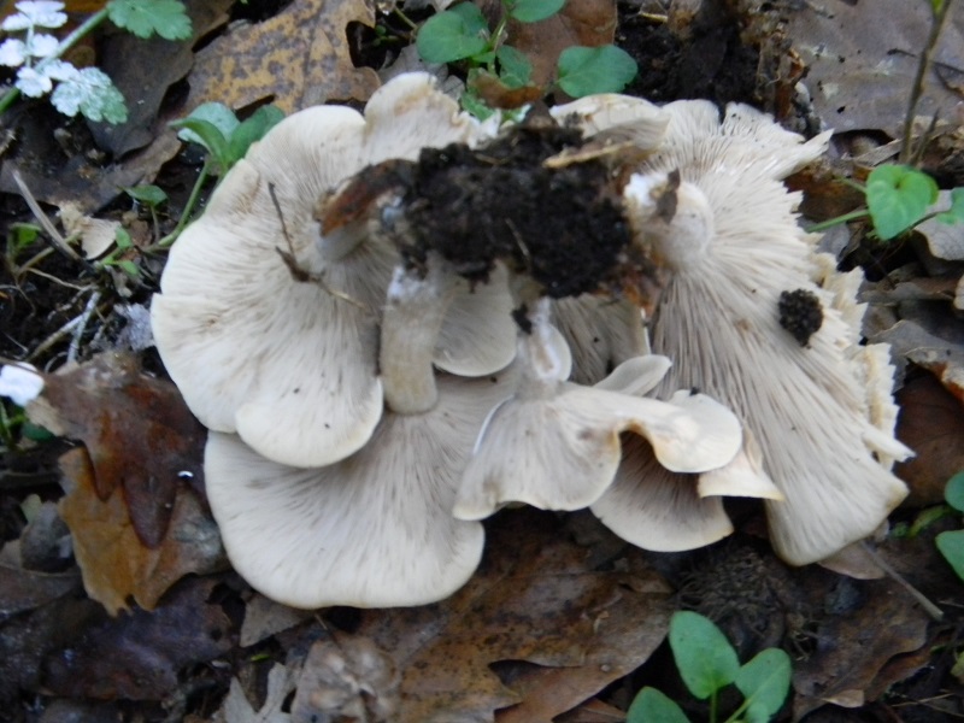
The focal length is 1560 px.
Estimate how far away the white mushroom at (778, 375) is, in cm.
52.3
